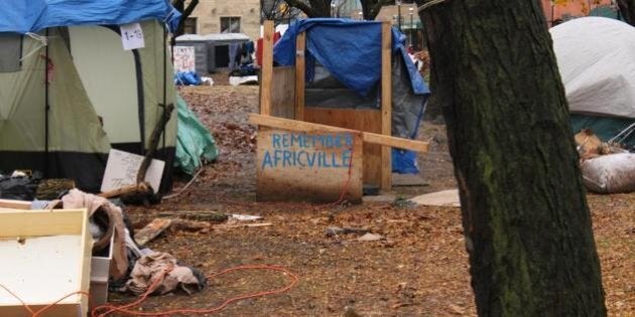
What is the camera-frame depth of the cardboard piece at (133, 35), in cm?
1142.2
